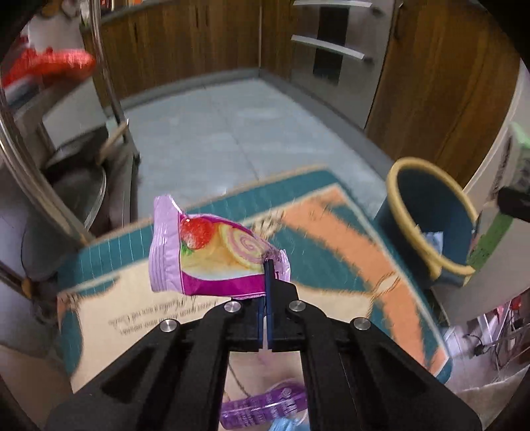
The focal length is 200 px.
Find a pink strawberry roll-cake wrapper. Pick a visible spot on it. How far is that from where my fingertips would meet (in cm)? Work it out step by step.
Where the fingertips would meet: pixel (262, 270), depth ≈ 13.1 cm
Pink strawberry roll-cake wrapper: pixel (212, 255), depth ≈ 9.0 cm
Ahead = object depth - fingertip depth = 9.0 - 13.1 = -4.1 cm
Right of the fingertips ≈ -2.3 cm
Down from the fingertips ≈ -1.7 cm
Straight-line distance = √(ahead² + right² + down²) = √((-4.1)² + (-2.3)² + (-1.7)²) = 5.0 cm
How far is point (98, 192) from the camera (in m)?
0.313
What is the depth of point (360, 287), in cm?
21.6
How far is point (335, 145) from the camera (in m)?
0.786
